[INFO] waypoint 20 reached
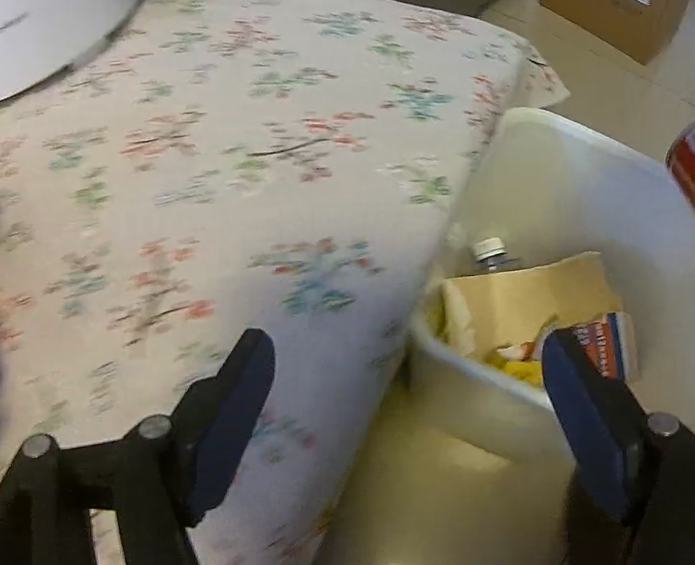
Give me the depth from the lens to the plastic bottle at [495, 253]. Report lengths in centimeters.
43.2 cm
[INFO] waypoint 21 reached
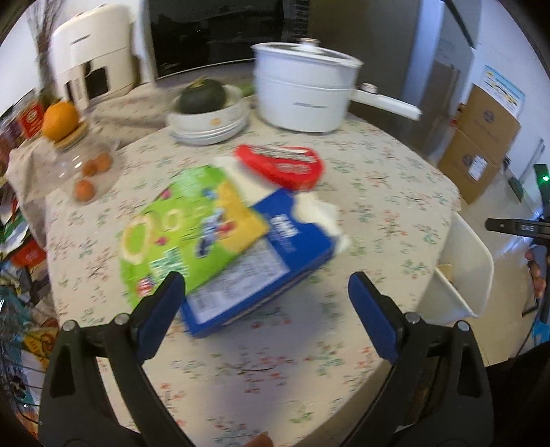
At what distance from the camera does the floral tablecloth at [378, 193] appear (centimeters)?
32.3 cm
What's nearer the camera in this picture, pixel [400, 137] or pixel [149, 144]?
pixel [149, 144]
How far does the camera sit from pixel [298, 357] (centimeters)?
17.7 cm
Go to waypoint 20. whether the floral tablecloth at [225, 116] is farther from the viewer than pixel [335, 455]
yes
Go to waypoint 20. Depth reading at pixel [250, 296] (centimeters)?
19.1 cm
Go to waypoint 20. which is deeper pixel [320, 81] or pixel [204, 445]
pixel [320, 81]
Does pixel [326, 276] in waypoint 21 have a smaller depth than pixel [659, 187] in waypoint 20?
yes
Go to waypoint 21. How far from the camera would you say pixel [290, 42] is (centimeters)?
42.9 cm
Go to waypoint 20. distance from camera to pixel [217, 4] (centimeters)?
32.4 cm
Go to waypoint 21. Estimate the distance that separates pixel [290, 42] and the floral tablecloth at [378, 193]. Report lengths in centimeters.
46.5 cm
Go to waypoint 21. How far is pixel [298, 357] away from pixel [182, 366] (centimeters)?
11.9 cm
